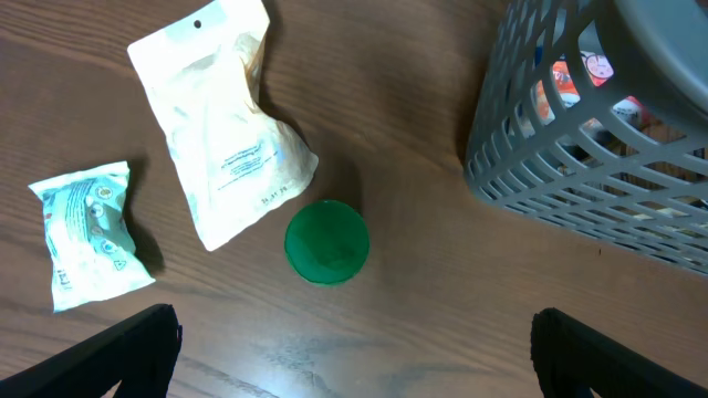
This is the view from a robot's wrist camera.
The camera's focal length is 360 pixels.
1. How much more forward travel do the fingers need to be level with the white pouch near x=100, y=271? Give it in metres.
0.169 metres.
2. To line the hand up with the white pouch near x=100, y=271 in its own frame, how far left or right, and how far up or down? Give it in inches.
Left by 8.4 inches; down by 4.4 inches.
